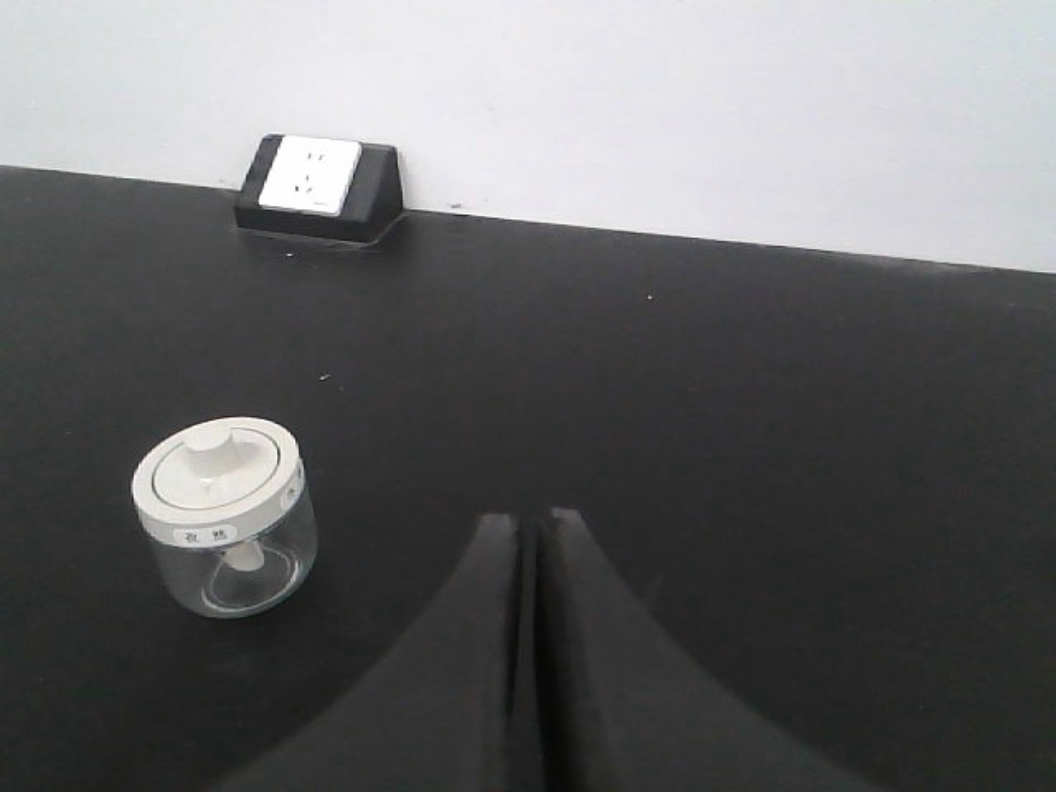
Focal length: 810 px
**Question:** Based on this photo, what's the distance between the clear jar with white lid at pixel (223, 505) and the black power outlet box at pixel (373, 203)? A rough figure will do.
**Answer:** 0.48 m

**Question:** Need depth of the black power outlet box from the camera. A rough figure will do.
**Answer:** 0.82 m

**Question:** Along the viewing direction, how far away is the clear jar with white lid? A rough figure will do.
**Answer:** 0.40 m

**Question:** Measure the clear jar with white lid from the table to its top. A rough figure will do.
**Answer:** 0.10 m

